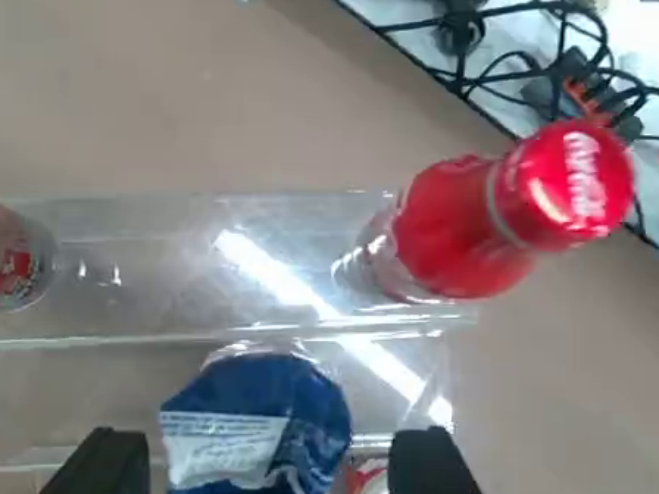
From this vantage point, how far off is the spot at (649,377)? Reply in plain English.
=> From where the picture was taken, the spot at (649,377) is about 47.7 cm away.
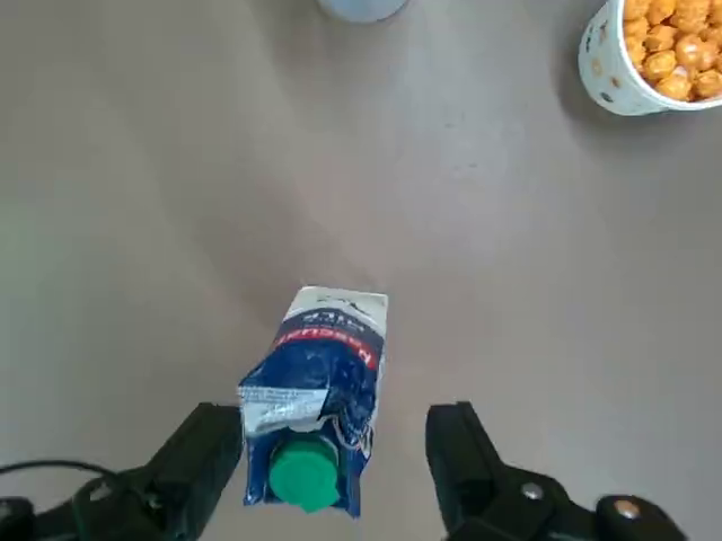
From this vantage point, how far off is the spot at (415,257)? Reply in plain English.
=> From where the picture was taken, the spot at (415,257) is about 37.2 cm away.
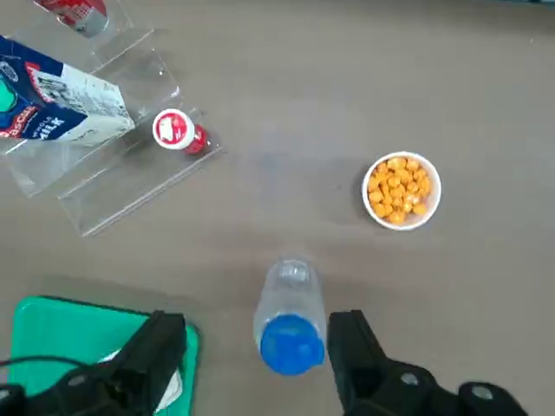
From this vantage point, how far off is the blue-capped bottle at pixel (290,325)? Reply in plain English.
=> From where the picture was taken, the blue-capped bottle at pixel (290,325) is about 34.8 cm away.
